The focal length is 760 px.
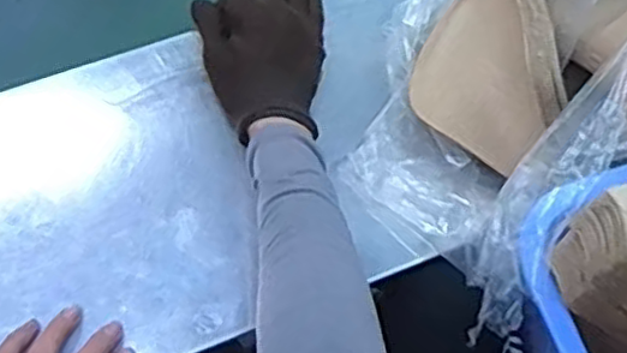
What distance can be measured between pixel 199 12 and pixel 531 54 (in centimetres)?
24.2

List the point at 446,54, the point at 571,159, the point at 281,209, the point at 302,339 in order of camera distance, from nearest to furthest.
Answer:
the point at 302,339
the point at 281,209
the point at 571,159
the point at 446,54

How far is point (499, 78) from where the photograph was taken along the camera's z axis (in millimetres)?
570

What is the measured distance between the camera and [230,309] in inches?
20.97

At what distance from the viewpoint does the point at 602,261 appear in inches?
16.56

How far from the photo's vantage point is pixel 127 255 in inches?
21.05

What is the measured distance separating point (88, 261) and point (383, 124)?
24.2 centimetres

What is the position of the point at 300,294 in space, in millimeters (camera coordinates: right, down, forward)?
(-8, 66, 431)

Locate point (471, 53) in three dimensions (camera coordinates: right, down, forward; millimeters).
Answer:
(116, -92, 582)

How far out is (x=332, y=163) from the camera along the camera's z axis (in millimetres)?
588

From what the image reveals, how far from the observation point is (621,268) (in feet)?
1.347

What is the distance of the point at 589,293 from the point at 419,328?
12.7 centimetres

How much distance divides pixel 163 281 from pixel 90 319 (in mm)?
56

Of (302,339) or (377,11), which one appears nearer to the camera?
(302,339)

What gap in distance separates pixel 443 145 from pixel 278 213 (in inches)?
6.71

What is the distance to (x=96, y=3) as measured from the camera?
61.7 cm

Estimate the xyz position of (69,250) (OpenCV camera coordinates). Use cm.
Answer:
(-17.4, 5.3, 53.0)

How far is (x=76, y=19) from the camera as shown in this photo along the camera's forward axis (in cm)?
61.0

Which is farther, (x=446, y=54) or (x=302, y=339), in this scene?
(x=446, y=54)

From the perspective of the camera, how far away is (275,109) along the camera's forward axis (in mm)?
533

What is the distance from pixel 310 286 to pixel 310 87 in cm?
19.4

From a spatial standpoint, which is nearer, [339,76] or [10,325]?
[10,325]

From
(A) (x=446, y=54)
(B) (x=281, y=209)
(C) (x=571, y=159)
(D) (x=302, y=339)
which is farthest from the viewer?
(A) (x=446, y=54)
